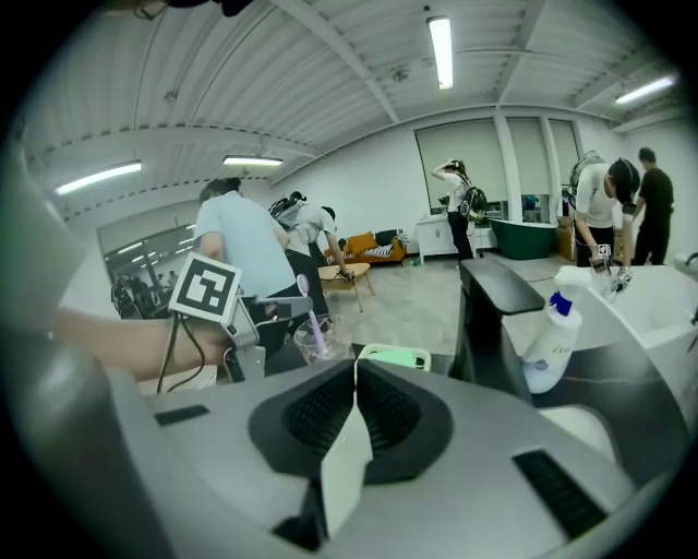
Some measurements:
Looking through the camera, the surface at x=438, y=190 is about 8.9 ft away.
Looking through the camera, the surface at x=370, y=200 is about 11.0 ft away.
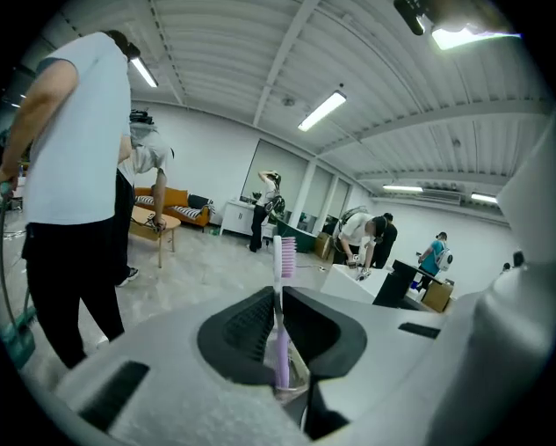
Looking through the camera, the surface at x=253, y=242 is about 8.0 ft away.
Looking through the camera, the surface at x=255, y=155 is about 10.4 ft away.
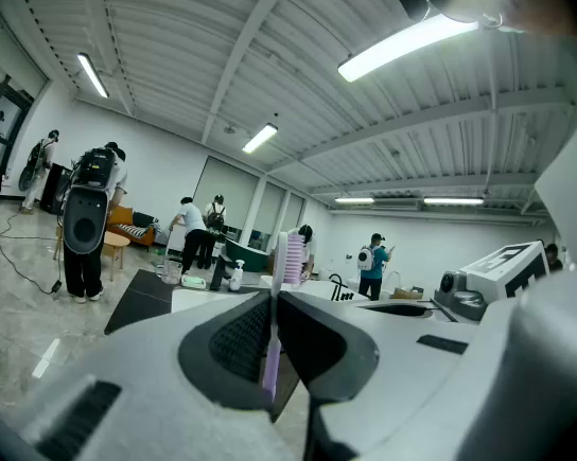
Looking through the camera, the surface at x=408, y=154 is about 7.0 ft away.
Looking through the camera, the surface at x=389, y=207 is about 13.2 ft away.
